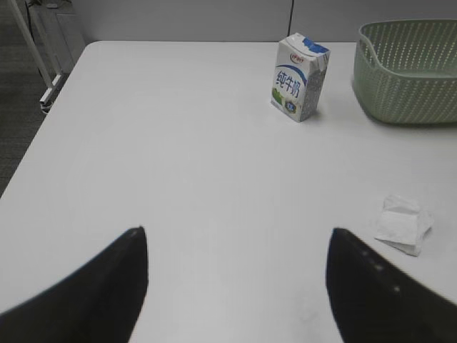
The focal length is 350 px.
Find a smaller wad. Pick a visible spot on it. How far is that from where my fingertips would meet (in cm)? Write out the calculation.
Where the fingertips would meet: at (237, 256), depth: about 12.0 cm
Smaller wad: at (404, 225), depth: about 38.4 cm
Ahead = object depth - fingertip depth = 38.4 - 12.0 = 26.4 cm
Right of the fingertips: about 18.7 cm
Down from the fingertips: about 3.7 cm
Straight-line distance = sqrt(ahead^2 + right^2 + down^2) = sqrt(26.4^2 + 18.7^2 + 3.7^2) = 32.6 cm
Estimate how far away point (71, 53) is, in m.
1.574
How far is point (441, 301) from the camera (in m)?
0.076
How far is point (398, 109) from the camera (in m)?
0.483
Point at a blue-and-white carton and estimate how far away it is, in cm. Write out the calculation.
Location: (298, 76)
Edges: (290, 117), (306, 37)
Size in pixels = sqrt((306 - 290)^2 + (117 - 37)^2) = 82 px
True size: about 11.2 cm
Depth = focal length * true size / size in pixels = 350 * 11.2 / 82 = 47.8 cm
